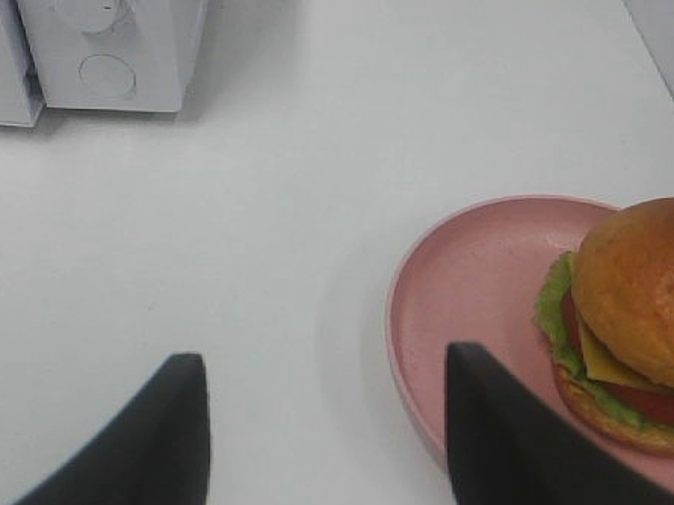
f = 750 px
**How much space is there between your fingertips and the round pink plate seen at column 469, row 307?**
Around 12 inches to the round pink plate seen at column 469, row 307.

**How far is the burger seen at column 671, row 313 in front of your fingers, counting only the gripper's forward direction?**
7 inches from the fingertips.

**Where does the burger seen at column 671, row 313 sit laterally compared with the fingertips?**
Looks like 6 inches to the right.

